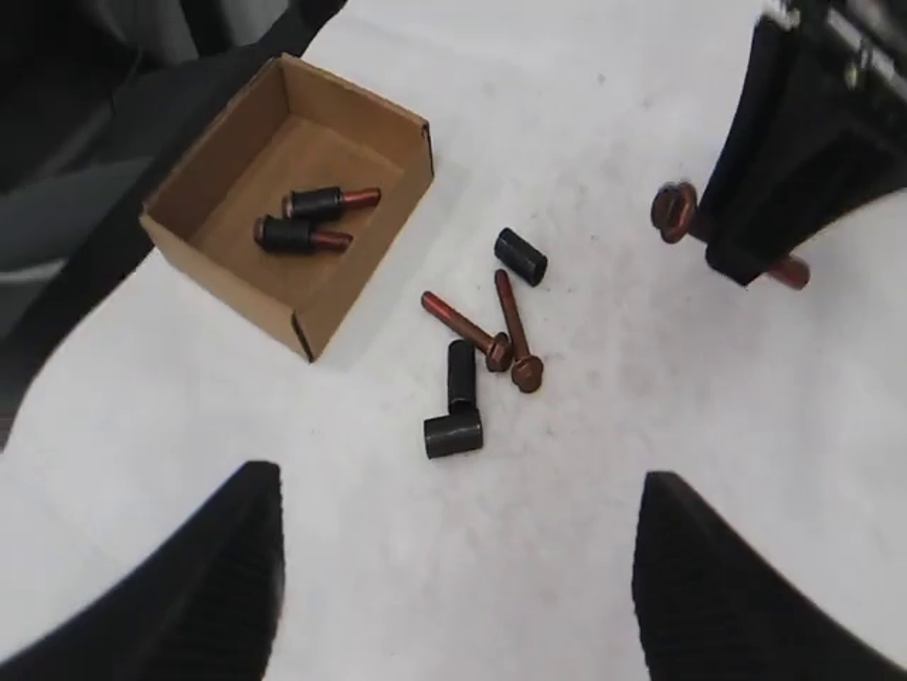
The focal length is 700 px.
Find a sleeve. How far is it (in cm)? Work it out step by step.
Pixel: (520, 258)
Opposite edges: (496, 239), (544, 275)
Size in pixels = √((544 − 496)² + (275 − 239)²) = 60 px
Actual size ≈ 3.5 cm
Depth = focal length × actual size ÷ size in pixels = 700 × 3.5 ÷ 60 = 40.8 cm
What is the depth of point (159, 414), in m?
0.401
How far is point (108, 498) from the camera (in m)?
0.376
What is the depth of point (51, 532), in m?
0.370
